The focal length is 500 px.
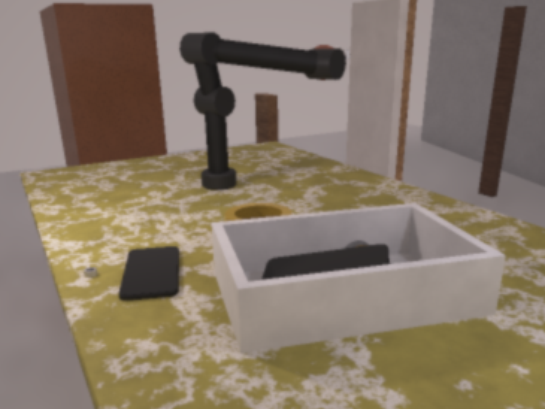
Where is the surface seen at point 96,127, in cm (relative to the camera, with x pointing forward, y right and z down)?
(175.8, -60.8, -26.3)

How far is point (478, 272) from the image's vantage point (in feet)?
1.817

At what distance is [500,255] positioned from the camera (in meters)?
0.555

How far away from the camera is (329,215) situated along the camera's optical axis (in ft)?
2.293

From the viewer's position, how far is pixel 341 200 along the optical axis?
100.9cm

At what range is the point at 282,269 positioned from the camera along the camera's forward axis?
0.633 metres

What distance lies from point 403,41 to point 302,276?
4.933 ft

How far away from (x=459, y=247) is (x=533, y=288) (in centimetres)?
11.9

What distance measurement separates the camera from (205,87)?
3.408ft

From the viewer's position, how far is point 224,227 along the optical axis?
667mm

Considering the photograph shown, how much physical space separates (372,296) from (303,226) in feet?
0.619

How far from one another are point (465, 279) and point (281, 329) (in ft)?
0.694

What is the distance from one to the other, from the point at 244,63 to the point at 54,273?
0.554 meters

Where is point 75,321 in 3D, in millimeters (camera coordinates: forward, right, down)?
(578, -230, 137)

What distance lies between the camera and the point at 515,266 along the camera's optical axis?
0.703 meters

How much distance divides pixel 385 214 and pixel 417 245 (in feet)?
0.208

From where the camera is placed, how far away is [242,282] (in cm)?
50.2

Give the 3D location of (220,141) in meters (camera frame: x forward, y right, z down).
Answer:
(1.079, -0.110, -0.133)
